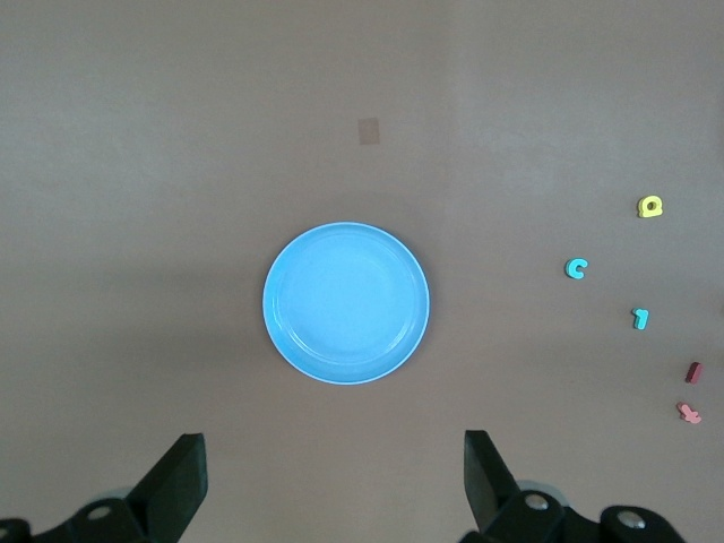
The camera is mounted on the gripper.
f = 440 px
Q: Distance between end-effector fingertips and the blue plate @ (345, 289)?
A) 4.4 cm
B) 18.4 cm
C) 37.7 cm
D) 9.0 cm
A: C
